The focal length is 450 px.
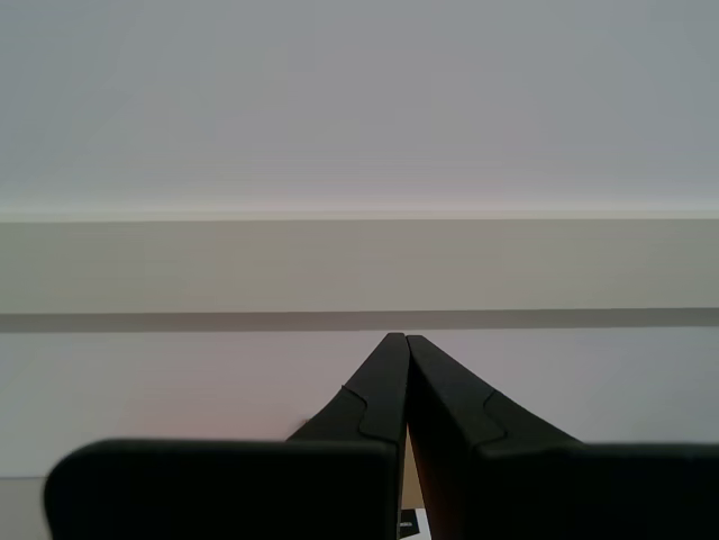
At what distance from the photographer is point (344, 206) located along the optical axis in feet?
0.773
